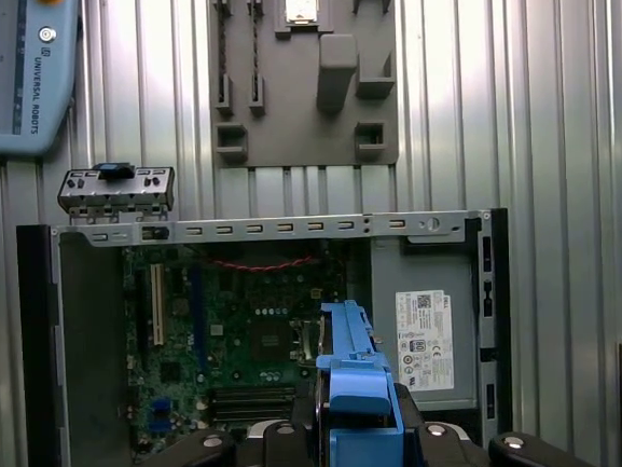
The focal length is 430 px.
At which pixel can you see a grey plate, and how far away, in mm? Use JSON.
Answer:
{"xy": [304, 113], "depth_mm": 473}

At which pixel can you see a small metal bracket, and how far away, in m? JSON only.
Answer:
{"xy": [115, 191], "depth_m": 0.349}

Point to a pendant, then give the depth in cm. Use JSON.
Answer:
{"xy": [23, 80], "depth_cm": 44.9}

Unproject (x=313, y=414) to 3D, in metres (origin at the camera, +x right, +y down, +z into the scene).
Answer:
(0.001, 0.053, 0.125)

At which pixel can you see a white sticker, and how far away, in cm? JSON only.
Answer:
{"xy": [424, 340], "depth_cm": 32.4}

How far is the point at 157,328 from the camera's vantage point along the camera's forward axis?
455mm

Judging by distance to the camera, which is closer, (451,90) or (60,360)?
(60,360)

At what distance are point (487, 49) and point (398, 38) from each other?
0.341 feet

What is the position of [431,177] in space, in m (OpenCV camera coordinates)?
(0.137, -0.064, 0.480)

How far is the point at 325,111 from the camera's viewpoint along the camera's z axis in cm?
47.3

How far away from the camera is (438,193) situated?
48.0 cm

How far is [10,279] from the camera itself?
0.486m

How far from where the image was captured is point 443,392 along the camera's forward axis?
1.063ft

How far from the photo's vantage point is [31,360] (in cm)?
31.1

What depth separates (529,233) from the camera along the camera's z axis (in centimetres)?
48.0

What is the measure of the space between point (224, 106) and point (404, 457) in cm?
40.4

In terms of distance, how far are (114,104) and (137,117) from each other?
29 millimetres

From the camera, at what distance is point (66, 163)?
482 mm

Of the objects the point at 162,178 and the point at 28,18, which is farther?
the point at 28,18

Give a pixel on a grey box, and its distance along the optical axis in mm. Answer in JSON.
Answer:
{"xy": [432, 264], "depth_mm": 323}

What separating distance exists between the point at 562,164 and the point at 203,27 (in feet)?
1.435

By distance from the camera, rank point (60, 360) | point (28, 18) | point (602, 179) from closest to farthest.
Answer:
point (60, 360)
point (28, 18)
point (602, 179)
